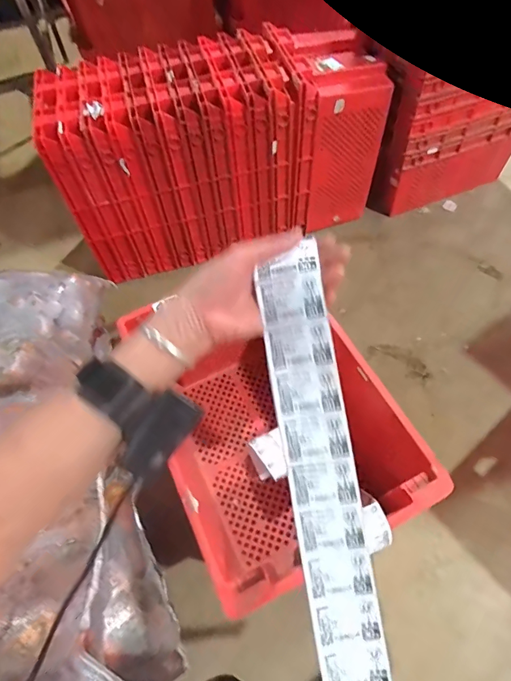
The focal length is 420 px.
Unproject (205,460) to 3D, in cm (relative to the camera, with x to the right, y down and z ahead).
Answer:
(-12.8, 30.8, 106.9)

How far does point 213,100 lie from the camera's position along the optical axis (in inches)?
50.28

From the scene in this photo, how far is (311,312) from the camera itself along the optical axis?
1.216 feet

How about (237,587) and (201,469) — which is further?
(201,469)

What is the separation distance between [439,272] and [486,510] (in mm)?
866

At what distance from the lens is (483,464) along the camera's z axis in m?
1.206

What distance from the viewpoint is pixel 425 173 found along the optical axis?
1653mm

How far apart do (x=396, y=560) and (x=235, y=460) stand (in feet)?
1.638

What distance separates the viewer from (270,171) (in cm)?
142.7

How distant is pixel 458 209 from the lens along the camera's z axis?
1.858 meters

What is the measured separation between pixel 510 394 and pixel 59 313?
1412mm

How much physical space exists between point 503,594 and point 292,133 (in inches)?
55.83

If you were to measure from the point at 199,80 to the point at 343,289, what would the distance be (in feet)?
2.718

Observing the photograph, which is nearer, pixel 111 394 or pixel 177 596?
pixel 111 394

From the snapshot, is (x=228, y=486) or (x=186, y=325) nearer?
(x=186, y=325)

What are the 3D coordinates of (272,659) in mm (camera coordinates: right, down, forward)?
(42, 799, 1041)

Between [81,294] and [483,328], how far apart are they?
1.333m

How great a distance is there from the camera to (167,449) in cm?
31.7

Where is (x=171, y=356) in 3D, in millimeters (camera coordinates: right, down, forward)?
(-72, 14, 356)

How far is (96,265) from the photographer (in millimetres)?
1781

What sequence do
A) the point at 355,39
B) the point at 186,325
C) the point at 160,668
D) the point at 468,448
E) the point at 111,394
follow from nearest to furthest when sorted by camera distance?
the point at 111,394
the point at 186,325
the point at 160,668
the point at 468,448
the point at 355,39

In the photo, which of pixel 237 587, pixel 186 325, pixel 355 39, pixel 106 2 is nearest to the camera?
pixel 186 325

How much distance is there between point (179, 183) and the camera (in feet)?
4.535
